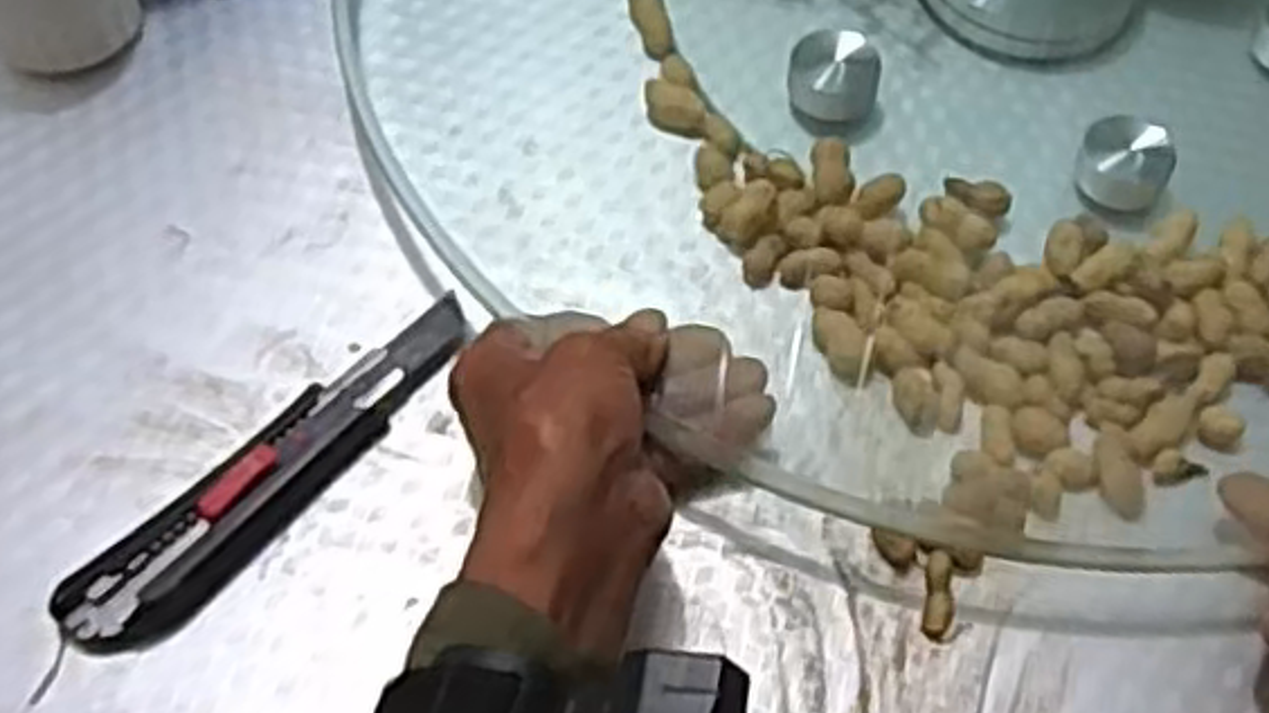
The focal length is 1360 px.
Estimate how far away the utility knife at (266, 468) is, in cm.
50.7
